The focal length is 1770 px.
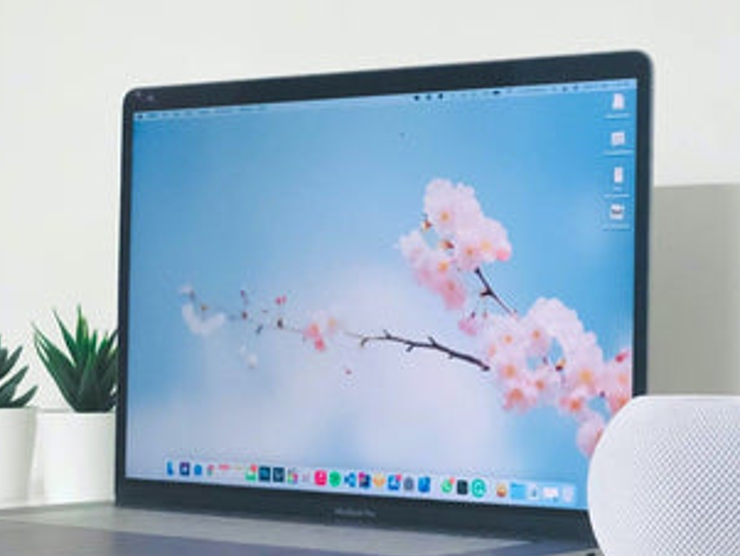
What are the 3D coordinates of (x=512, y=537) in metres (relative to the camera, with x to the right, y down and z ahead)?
(0.09, 0.16, 1.11)

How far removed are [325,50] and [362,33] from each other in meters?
0.04

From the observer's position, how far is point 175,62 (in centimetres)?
155

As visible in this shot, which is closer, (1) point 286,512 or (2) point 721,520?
(2) point 721,520

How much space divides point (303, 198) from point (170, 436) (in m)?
0.20

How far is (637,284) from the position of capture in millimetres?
1083

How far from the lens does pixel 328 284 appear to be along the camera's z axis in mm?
1222

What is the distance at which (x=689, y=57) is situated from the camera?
126 centimetres

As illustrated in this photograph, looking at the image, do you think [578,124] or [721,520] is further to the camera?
[578,124]

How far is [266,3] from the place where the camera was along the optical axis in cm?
149

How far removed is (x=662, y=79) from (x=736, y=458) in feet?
1.54

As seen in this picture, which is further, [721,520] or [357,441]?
[357,441]

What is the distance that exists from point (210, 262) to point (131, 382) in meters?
0.11

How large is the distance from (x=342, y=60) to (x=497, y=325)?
0.38 m

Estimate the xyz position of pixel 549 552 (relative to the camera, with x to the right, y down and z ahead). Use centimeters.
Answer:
(10, 16, 104)

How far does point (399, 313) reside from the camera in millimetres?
1186

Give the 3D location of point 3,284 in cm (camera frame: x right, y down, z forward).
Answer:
(-35, 1, 167)

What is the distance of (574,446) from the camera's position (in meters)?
1.10

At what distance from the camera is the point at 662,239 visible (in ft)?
4.21

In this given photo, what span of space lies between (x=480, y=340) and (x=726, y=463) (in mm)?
298

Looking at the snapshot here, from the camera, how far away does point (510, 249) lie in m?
1.14
